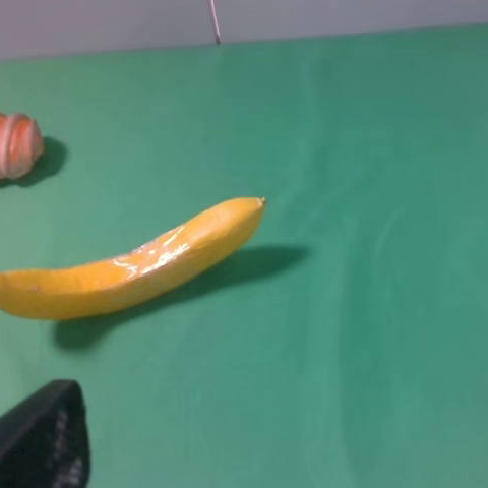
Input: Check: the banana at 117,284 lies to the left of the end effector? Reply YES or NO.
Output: YES
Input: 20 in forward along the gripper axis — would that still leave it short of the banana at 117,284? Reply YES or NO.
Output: NO
